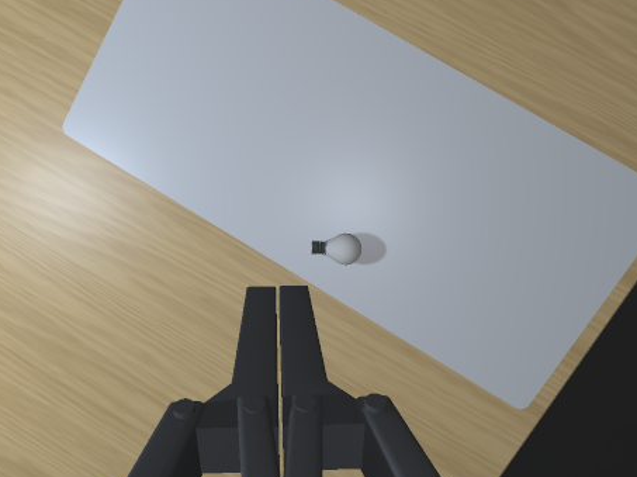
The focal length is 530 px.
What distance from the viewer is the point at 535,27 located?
41.1 centimetres

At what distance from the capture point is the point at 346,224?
1.428 feet

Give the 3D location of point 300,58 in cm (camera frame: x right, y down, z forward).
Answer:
(-1.5, -14.3, 42.6)

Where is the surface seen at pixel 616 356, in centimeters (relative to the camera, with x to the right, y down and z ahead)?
(65.4, 26.1, 120.9)

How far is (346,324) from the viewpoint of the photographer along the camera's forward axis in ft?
1.45

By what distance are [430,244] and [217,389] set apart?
0.22 m

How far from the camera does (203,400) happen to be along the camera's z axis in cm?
46.0

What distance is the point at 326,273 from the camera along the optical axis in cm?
44.0

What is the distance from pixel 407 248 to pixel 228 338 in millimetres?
169

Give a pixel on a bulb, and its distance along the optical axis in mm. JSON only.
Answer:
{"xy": [339, 248], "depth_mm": 413}

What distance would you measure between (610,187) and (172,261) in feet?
1.16

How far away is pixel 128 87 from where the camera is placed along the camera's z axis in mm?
439

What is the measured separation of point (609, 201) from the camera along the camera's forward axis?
1.372ft

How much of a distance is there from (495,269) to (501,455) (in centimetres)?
15.4

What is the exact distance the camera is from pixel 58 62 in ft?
1.45
